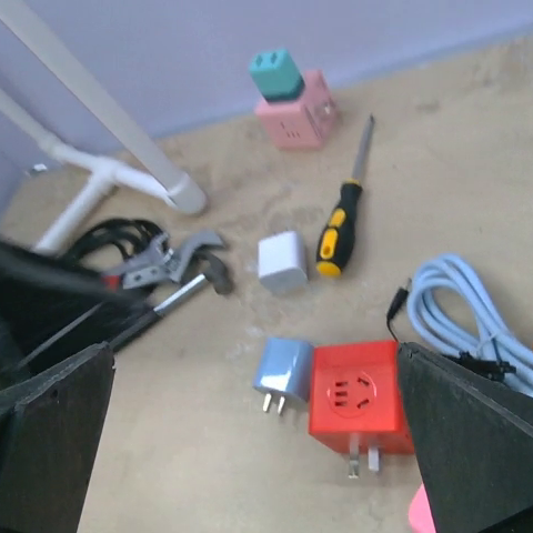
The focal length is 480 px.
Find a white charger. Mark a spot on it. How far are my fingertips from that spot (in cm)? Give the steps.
Where the fingertips would meet: at (254, 359), depth ≈ 14.8 cm
White charger: at (282, 261), depth ≈ 42.7 cm
Forward = object depth - fingertip depth = 42.7 - 14.8 = 27.9 cm
Right of the fingertips ≈ 2.1 cm
Down from the fingertips ≈ -3.7 cm
Distance = sqrt(forward^2 + right^2 + down^2) = sqrt(27.9^2 + 2.1^2 + (-3.7)^2) = 28.2 cm
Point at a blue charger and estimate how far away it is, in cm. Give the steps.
Position in the image: (282, 376)
Edge pixels: (279, 414), (286, 339)
Span in the image = sqrt((286 - 279)^2 + (414 - 339)^2) = 75 px
Actual span ≈ 5.9 cm
Distance = focal length * actual span / span in the image = 480 * 5.9 / 75 = 37.8 cm
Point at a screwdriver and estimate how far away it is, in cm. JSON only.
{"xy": [339, 235], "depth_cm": 41.1}
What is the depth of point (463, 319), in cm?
35.1
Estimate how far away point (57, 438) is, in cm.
10.7
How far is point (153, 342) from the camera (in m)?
0.489
